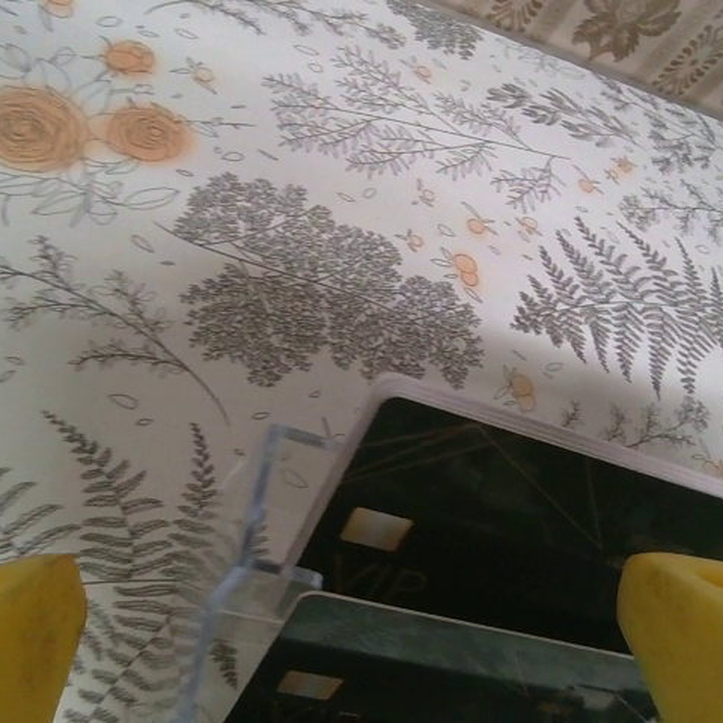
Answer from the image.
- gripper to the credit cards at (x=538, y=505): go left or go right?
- Right
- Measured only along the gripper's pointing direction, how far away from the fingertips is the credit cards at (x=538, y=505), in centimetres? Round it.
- 1 cm
